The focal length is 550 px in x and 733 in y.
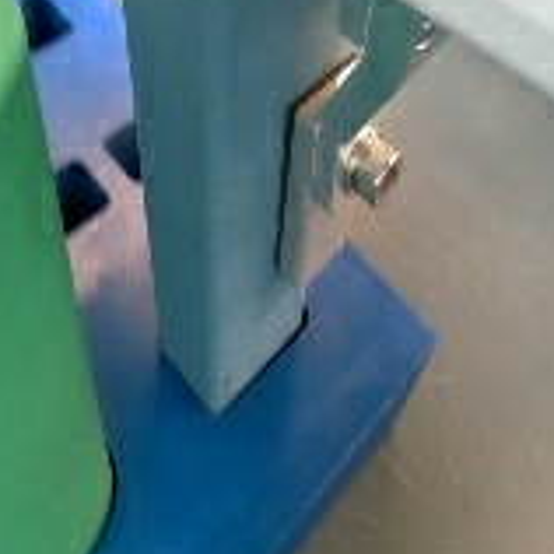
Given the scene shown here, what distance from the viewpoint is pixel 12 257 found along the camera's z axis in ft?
0.223

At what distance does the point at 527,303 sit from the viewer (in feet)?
0.861

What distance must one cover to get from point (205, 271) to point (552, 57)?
0.262ft

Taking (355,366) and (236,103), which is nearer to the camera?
(236,103)

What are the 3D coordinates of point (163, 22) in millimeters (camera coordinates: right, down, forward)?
(-21, -35, 100)

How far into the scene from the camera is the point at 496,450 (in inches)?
8.77

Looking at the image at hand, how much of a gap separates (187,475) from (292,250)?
0.177ft

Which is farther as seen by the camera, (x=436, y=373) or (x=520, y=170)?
(x=520, y=170)

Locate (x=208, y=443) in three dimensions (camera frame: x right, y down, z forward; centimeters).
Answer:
(-1.9, 3.5, 15.2)

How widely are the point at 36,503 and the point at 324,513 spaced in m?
0.111

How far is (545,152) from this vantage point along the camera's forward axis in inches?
12.48

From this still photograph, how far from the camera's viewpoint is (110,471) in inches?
5.43

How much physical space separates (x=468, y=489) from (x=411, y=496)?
0.075 feet

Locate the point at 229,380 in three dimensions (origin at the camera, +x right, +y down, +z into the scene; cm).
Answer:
(-1.3, 2.2, 15.2)

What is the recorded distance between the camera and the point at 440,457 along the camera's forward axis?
217 mm

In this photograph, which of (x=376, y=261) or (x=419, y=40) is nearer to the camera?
(x=419, y=40)

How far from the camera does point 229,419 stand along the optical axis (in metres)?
0.156

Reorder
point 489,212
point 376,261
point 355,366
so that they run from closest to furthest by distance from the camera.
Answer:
1. point 355,366
2. point 376,261
3. point 489,212

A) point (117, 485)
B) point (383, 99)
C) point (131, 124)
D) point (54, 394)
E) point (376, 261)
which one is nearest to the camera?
point (54, 394)

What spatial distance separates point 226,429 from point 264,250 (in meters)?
0.043

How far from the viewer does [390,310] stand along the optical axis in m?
0.184

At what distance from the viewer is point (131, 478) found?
143 millimetres

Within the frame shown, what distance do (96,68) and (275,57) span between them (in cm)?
13.8
